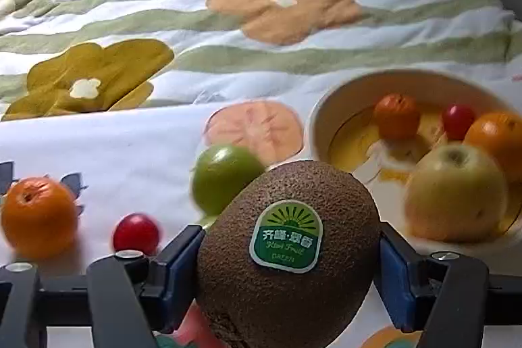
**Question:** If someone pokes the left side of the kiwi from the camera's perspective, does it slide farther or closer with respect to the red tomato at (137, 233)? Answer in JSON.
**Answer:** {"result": "farther"}

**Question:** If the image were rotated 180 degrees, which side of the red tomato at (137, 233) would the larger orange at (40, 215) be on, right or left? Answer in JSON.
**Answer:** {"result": "right"}

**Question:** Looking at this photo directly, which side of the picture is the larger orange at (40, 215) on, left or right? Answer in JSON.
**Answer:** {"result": "left"}

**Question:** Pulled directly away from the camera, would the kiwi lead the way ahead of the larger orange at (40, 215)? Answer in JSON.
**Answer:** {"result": "no"}

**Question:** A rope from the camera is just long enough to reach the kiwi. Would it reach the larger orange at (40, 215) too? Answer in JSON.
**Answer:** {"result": "no"}

